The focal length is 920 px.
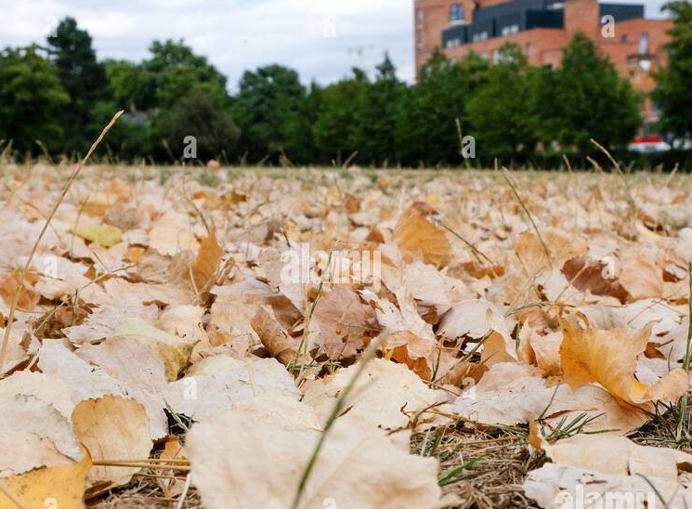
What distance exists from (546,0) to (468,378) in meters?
65.6

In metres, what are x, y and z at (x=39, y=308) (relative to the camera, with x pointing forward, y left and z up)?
(1.81, 0.61, -0.11)

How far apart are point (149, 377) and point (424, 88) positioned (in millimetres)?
32210

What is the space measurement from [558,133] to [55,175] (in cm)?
2480

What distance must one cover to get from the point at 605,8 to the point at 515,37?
6.32 meters

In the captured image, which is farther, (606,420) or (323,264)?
(323,264)

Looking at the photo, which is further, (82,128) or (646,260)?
(82,128)

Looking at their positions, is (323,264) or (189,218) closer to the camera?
(323,264)

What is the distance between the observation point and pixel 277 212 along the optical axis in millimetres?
3303

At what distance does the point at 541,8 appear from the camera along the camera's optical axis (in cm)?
6294

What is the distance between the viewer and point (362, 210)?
3768 mm

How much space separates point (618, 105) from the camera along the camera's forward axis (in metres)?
28.9

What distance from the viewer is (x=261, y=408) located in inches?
44.0

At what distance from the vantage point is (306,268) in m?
1.90

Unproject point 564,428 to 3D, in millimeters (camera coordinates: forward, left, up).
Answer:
(1199, -286, -228)

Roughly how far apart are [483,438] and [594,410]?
158mm

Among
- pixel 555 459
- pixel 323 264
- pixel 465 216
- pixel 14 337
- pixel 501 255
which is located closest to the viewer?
pixel 555 459

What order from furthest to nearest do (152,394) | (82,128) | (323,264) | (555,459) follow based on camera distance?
(82,128) → (323,264) → (152,394) → (555,459)

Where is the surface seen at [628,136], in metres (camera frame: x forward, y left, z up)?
(29.97, -9.05, 3.78)

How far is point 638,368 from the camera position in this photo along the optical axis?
1.45 metres

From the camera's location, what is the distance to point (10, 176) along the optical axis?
5.43m

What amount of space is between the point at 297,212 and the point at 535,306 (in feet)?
6.72

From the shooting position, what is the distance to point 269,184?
16.6ft
